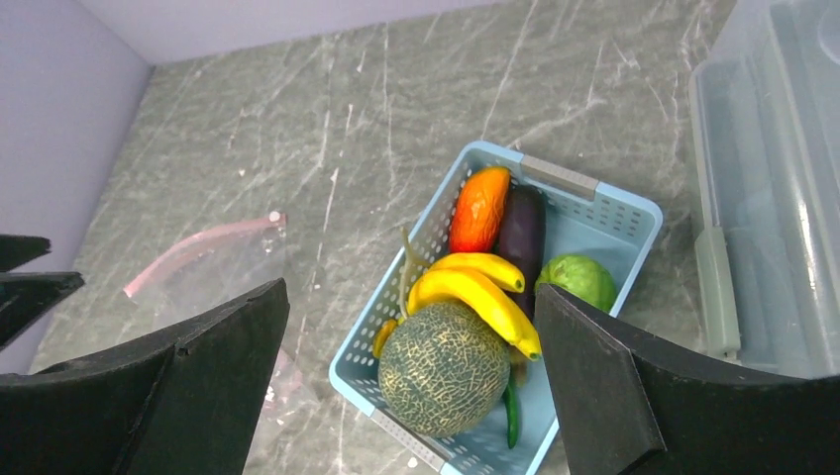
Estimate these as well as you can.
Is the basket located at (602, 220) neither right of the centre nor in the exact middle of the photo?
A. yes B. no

B

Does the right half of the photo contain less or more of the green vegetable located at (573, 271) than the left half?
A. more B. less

A

